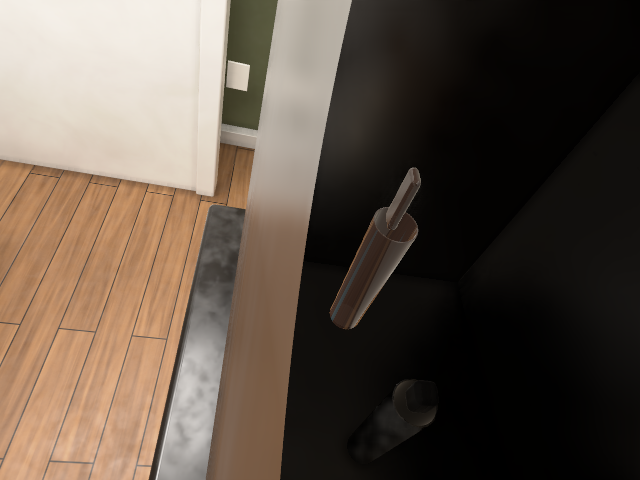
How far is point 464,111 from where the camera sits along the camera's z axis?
0.63 meters

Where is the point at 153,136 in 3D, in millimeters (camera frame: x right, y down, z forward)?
(-739, -459, 1925)

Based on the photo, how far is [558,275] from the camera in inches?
26.69

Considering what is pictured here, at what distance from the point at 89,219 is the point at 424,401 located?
1865 mm

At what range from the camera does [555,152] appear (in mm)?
692

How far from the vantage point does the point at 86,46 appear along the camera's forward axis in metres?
1.61

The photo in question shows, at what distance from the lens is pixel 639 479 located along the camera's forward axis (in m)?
0.50

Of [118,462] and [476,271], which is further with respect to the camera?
[118,462]

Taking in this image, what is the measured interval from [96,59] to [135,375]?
1193mm

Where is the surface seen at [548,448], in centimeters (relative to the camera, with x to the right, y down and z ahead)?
(34.0, 31.0, 64.6)

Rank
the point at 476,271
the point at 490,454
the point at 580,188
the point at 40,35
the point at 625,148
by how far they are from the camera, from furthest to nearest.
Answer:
1. the point at 40,35
2. the point at 476,271
3. the point at 490,454
4. the point at 580,188
5. the point at 625,148

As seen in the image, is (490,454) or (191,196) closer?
(490,454)

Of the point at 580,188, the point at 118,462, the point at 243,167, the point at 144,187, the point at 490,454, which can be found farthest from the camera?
the point at 243,167

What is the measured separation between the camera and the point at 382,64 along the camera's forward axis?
1.893 feet

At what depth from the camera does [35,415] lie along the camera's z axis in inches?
56.11

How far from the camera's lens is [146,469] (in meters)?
1.40

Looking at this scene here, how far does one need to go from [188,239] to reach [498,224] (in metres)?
1.51

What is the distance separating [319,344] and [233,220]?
0.33m

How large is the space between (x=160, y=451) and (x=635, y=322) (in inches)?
26.27

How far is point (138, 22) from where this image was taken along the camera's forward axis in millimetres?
1542

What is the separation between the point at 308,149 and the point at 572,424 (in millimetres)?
734

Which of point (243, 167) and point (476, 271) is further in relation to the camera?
point (243, 167)

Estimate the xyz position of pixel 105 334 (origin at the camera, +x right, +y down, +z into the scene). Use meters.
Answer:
(-0.812, 0.358, 1.642)
